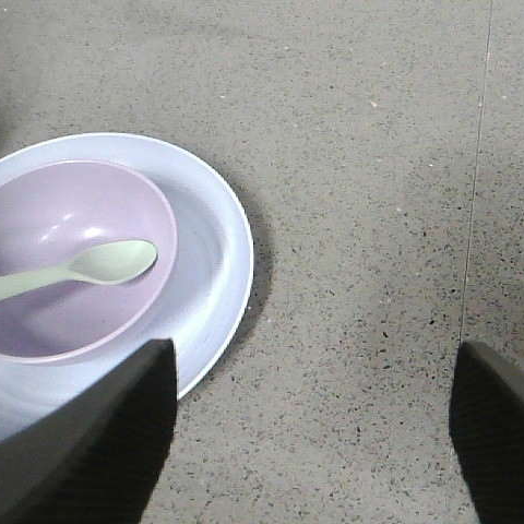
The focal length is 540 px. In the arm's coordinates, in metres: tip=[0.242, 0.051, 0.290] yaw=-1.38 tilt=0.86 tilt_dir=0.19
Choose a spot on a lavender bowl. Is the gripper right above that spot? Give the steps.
Lavender bowl: pixel (62, 207)
Where the gripper would land: (309, 472)
Offset right in the picture ≈ -0.168 m
Offset up in the picture ≈ 0.163 m
Picture right, in the arm's axes = (cos(yaw), sin(yaw)) = (cos(-1.38), sin(-1.38)) = (0.190, -0.982)
Picture up, in the arm's axes = (-sin(yaw), cos(yaw)) = (0.982, 0.190)
Move = offset right * picture right + offset up * picture up = -0.168 * (0.190, -0.982) + 0.163 * (0.982, 0.190) = (0.128, 0.196) m
Target = tip + move = (0.242, 0.051) + (0.128, 0.196) = (0.370, 0.247) m
Length of the move = sqrt(0.128^2 + 0.196^2) = 0.234 m
Lined up (within 0.02 m)? 0.234 >= 0.02, so no
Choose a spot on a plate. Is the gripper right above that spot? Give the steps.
Plate: pixel (199, 310)
Where the gripper would land: (309, 472)
Offset right in the picture ≈ -0.072 m
Offset up in the picture ≈ 0.095 m
Picture right, in the arm's axes = (cos(yaw), sin(yaw)) = (cos(-1.38), sin(-1.38)) = (0.190, -0.982)
Picture up, in the arm's axes = (-sin(yaw), cos(yaw)) = (0.982, 0.190)
Move = offset right * picture right + offset up * picture up = -0.072 * (0.190, -0.982) + 0.095 * (0.982, 0.190) = (0.080, 0.089) m
Target = tip + move = (0.242, 0.051) + (0.080, 0.089) = (0.322, 0.140) m
Length of the move = sqrt(0.080^2 + 0.089^2) = 0.120 m
Lined up (within 0.02 m)? 0.120 >= 0.02, so no
